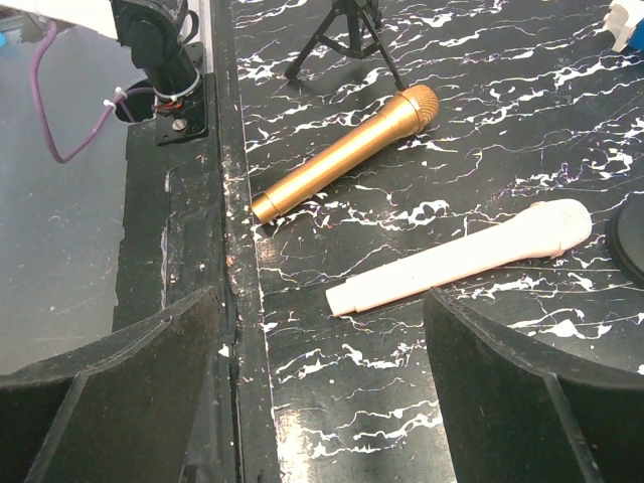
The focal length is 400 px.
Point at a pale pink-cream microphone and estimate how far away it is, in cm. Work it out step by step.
Position in the image: (550, 226)
Edges: (326, 292), (590, 217)
Apparent size = sqrt((590 - 326)^2 + (292 - 217)^2) = 274 px
Real size ≈ 23.2 cm
Depth = focal length * real size / apparent size = 400 * 23.2 / 274 = 33.9 cm
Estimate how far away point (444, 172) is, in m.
0.420
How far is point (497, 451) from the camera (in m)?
0.087
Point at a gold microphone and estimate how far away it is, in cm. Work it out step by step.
Position in the image: (406, 115)
Edges: (260, 222), (434, 93)
Apparent size = sqrt((434 - 260)^2 + (222 - 93)^2) = 217 px
Real size ≈ 23.2 cm
Depth = focal length * real size / apparent size = 400 * 23.2 / 217 = 42.8 cm
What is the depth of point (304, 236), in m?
0.410
